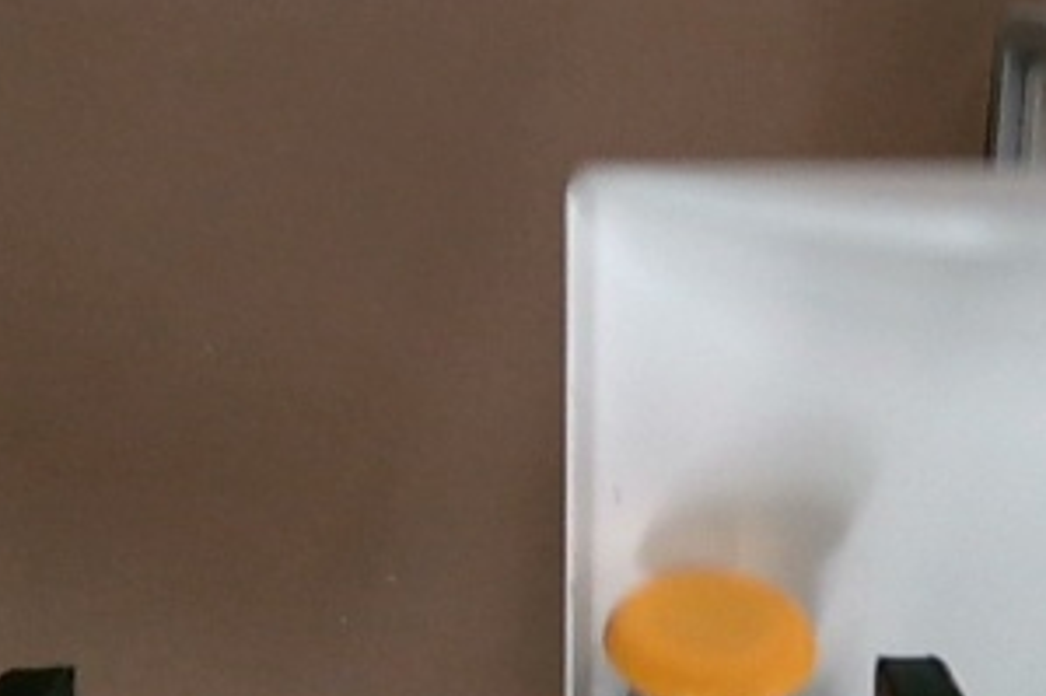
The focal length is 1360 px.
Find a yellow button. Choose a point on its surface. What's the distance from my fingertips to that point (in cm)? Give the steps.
Where the fingertips would meet: pixel (478, 687), depth ≈ 16.4 cm
Yellow button: pixel (718, 645), depth ≈ 23.7 cm
Forward = object depth − fingertip depth = 23.7 − 16.4 = 7.3 cm
Right of the fingertips ≈ 3.7 cm
Down from the fingertips ≈ 1.9 cm
Straight-line distance = √(forward² + right² + down²) = √(7.3² + 3.7² + 1.9²) = 8.4 cm
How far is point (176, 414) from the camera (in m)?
0.486
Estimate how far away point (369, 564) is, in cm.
50.2
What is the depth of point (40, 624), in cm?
50.6
